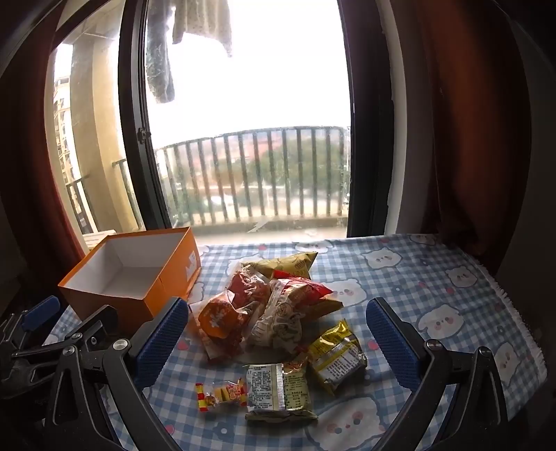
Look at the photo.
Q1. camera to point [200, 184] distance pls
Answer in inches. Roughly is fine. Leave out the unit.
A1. 29

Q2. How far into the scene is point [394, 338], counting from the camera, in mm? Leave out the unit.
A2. 74

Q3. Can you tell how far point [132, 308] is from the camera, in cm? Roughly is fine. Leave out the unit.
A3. 27

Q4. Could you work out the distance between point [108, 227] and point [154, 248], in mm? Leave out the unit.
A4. 2450

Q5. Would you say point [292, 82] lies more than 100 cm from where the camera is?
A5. no

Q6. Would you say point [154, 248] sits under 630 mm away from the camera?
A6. yes

